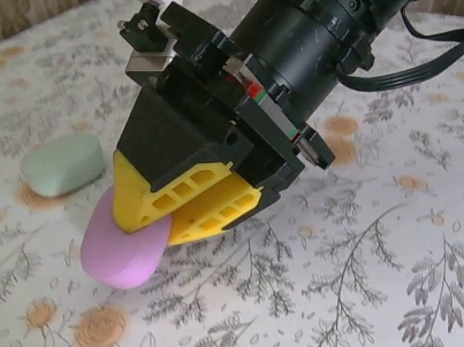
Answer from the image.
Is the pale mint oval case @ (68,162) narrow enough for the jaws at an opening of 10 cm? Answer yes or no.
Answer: yes
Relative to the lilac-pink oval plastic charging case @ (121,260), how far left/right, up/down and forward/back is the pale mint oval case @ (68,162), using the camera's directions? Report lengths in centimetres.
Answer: 6.5 cm to the left, 6.5 cm up, 9.6 cm forward
